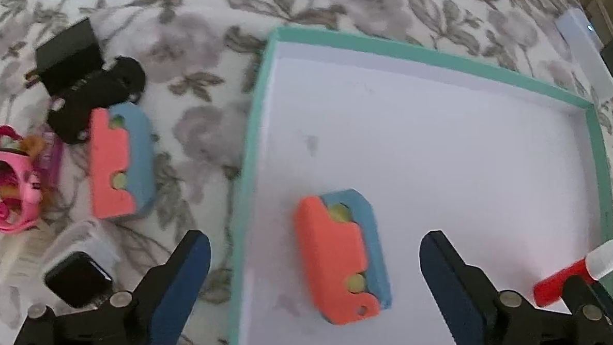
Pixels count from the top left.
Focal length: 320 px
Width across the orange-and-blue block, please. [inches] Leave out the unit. 1.6
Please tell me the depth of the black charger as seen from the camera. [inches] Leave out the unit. 6.2
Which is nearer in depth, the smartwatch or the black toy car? smartwatch
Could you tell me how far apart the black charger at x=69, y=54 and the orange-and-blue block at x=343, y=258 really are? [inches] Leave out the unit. 8.3
